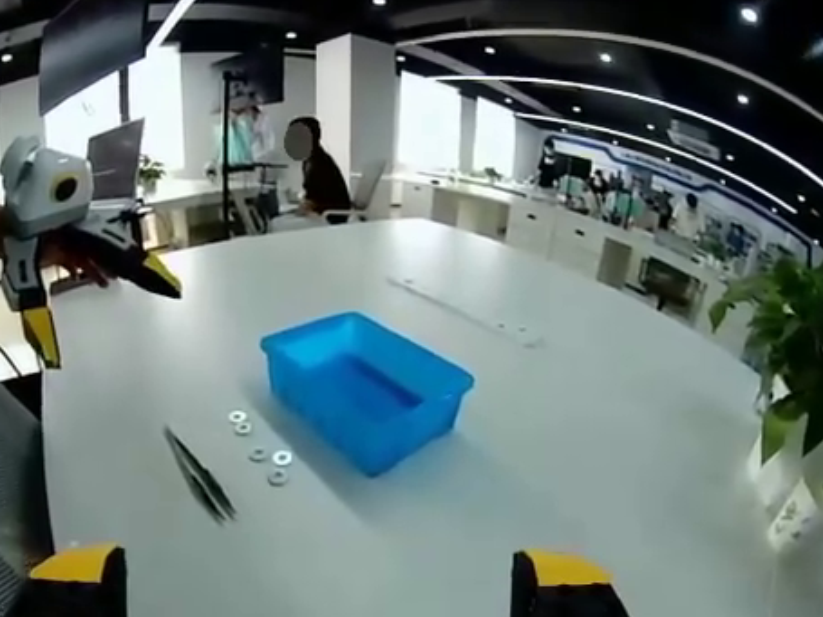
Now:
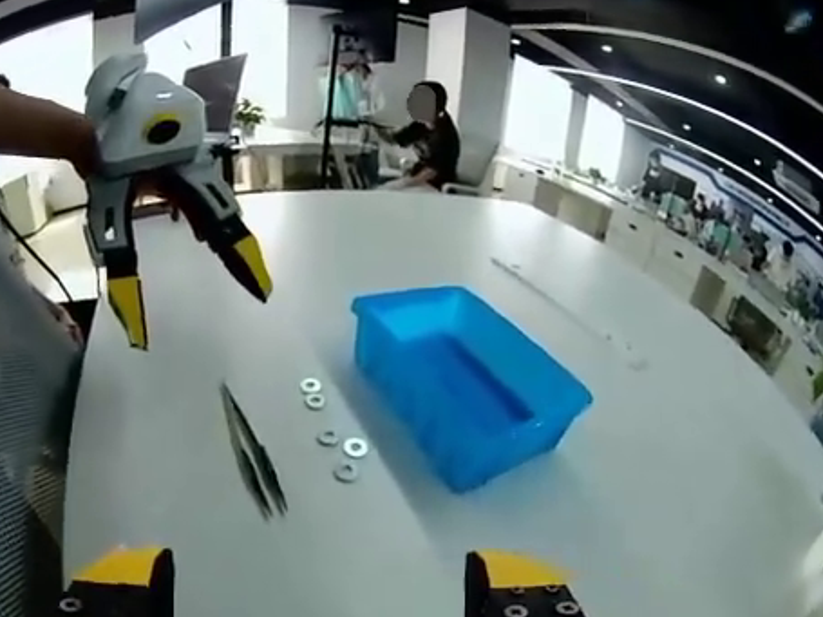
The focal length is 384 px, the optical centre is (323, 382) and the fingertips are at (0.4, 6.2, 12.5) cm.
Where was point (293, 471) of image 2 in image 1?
[236, 485]
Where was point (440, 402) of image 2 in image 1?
[345, 409]
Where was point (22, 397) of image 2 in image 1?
out of view
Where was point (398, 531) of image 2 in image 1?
[330, 517]
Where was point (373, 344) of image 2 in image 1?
[283, 374]
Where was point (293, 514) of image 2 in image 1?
[242, 518]
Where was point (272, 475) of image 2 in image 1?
[219, 490]
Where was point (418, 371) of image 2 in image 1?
[325, 389]
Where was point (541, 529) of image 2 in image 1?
[453, 494]
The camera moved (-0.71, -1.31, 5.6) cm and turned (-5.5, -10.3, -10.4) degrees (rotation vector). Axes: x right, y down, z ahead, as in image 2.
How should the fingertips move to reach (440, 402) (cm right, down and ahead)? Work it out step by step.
In image 1: (345, 409)
Lens distortion: too large to triangulate
Estimated depth ≈ 22.0 cm
Right of the camera ≈ 7.0 cm
Down from the camera ≈ 1.2 cm
Offset = (right, down, depth) − fingertips = (7.0, 1.2, 22.0) − (0.4, 6.2, 12.5) = (6.6, -5.0, 9.5) cm
Is that point where the fingertips would close? no
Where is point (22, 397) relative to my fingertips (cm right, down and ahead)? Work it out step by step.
In image 1: out of view, so can't triangulate
Estimated depth ≈ 23.0 cm
Right of the camera ≈ -23.3 cm
Down from the camera ≈ 1.1 cm
Offset = (right, down, depth) − fingertips = (-23.3, 1.1, 23.0) − (0.4, 6.2, 12.5) = (-23.7, -5.1, 10.5) cm
Is that point where the fingertips would close? no
